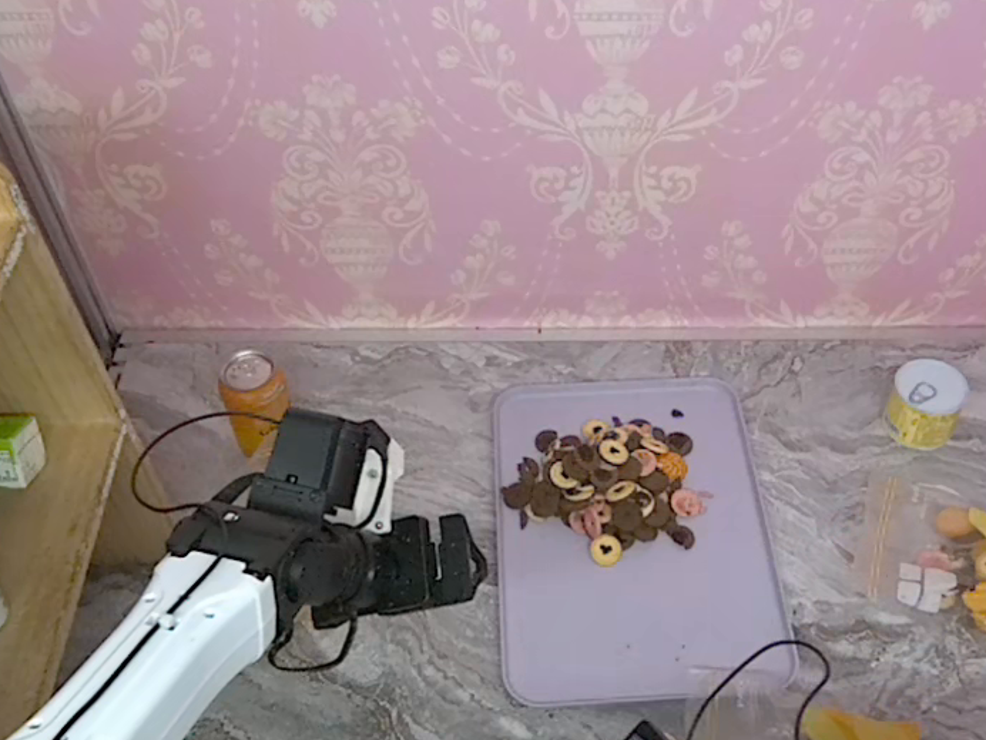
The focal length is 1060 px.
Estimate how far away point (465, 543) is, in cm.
78.3
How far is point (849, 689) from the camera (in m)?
0.957
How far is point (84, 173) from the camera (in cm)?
109.8
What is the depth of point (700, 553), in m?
1.047
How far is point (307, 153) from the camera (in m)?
1.079
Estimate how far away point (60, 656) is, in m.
0.746
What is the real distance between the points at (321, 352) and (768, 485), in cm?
52.8
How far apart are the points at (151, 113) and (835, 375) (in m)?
0.774
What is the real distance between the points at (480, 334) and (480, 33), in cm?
37.5
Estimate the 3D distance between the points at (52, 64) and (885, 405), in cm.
90.2
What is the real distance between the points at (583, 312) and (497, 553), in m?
0.354
